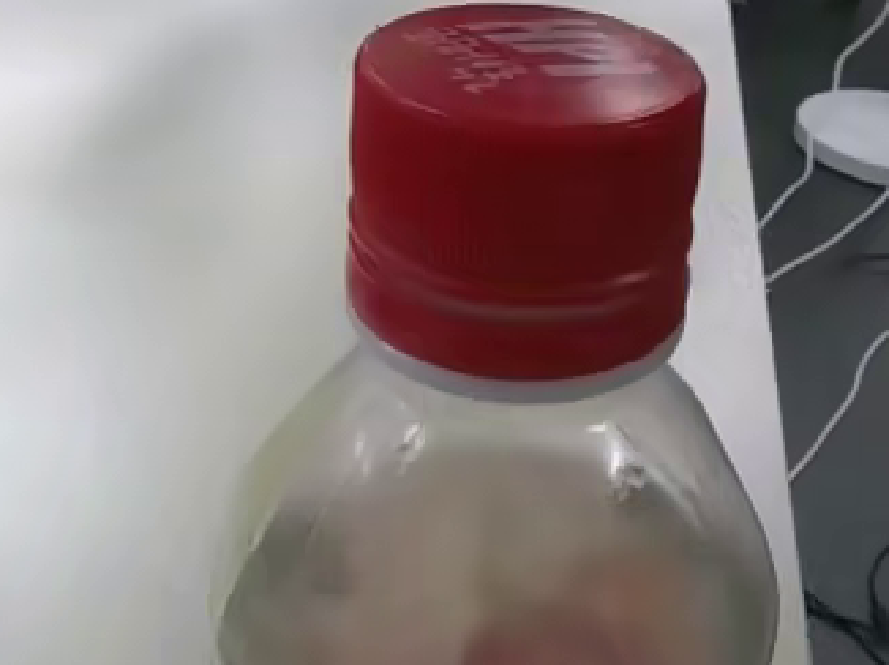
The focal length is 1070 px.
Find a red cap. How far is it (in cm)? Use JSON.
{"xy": [492, 192], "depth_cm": 8.2}
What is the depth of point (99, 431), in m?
0.371
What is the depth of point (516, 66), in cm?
8.7
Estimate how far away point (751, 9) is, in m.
3.232
